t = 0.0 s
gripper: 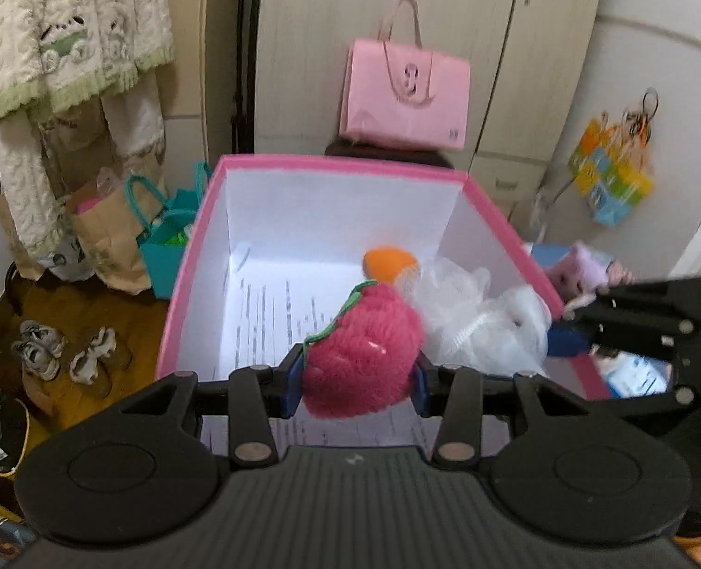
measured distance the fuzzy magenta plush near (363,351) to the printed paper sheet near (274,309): 17.3 cm
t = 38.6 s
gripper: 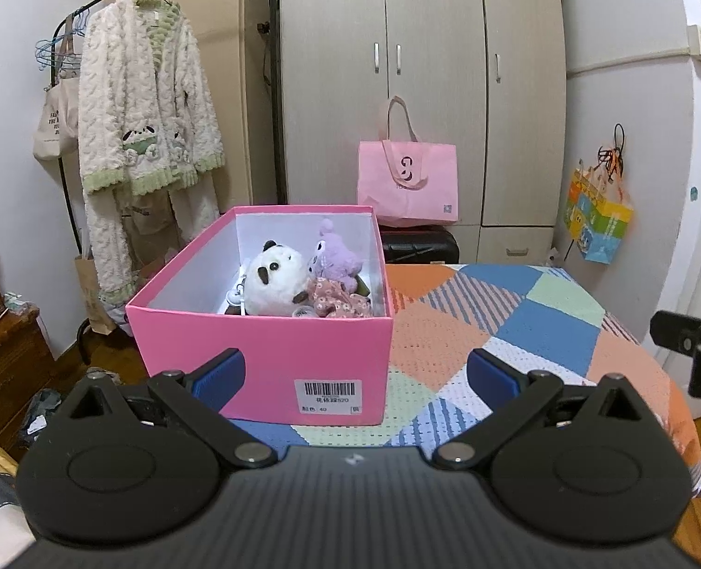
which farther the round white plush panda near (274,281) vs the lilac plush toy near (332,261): the lilac plush toy
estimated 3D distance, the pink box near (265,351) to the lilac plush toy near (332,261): 18.1 cm
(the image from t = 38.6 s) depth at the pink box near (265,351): 23.6 cm
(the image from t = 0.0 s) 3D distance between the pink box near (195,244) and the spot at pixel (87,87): 66.1 cm
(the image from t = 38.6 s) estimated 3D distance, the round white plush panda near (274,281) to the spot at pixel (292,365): 11.9 cm
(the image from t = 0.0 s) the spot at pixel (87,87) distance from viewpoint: 46.6 cm
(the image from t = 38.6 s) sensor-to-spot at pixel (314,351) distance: 23.5 cm
